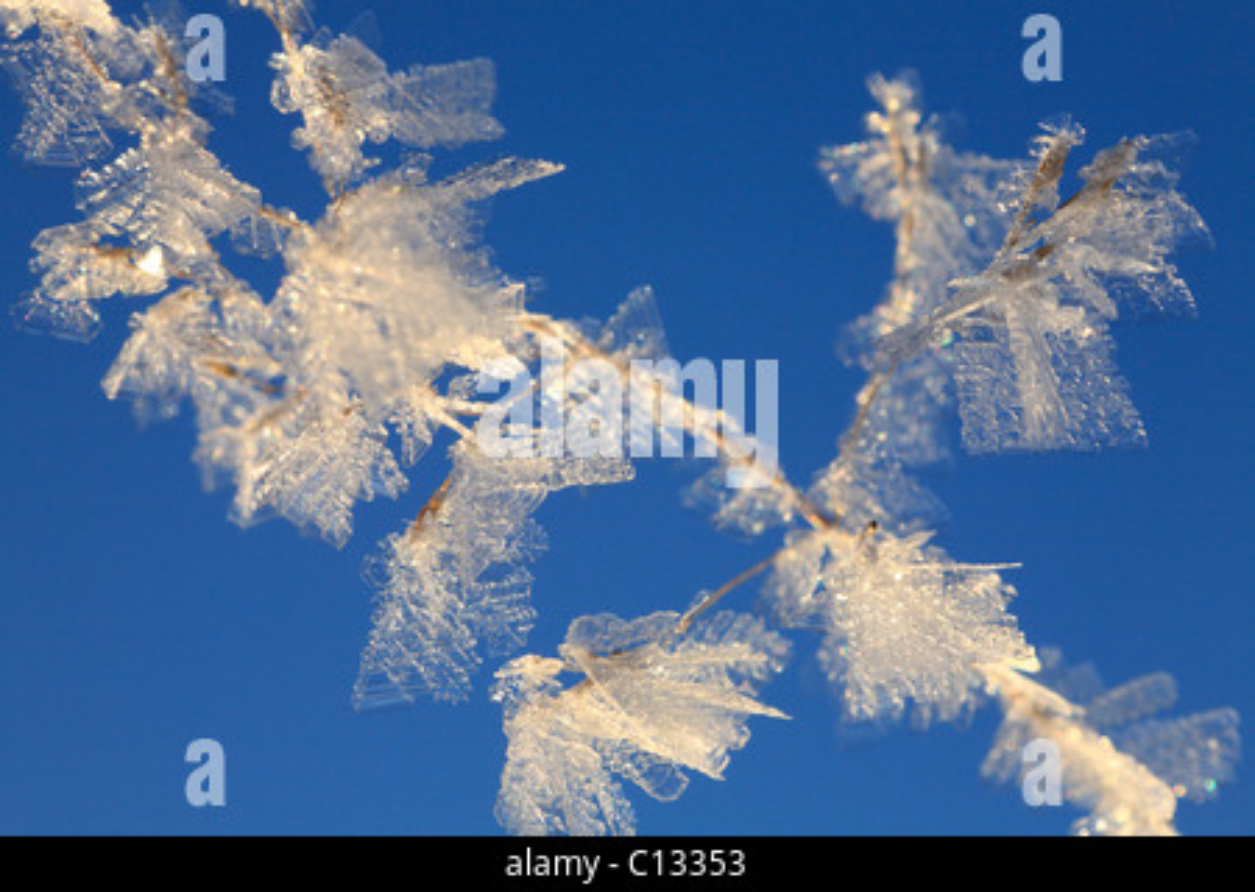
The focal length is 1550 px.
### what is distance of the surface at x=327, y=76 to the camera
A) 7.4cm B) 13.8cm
A)

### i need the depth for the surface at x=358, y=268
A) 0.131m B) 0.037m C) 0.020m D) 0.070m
D)

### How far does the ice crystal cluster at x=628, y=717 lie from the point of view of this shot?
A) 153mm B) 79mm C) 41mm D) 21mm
B)

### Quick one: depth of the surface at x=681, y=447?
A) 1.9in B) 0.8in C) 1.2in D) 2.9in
D)

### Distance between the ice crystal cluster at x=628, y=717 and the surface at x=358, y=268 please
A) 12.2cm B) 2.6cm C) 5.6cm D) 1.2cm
B)

